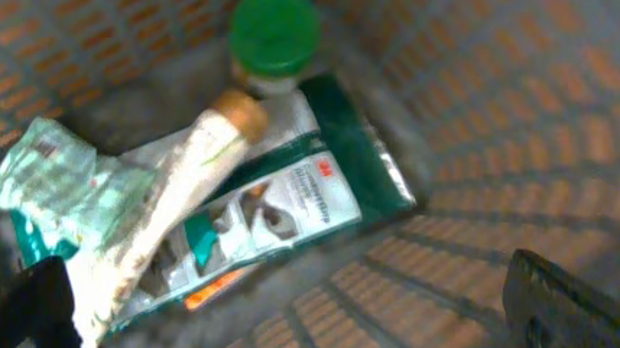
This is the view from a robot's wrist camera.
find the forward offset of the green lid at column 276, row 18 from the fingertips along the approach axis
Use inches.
Close to 11.5 inches.

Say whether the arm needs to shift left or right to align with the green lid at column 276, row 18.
For the green lid at column 276, row 18, it's left.

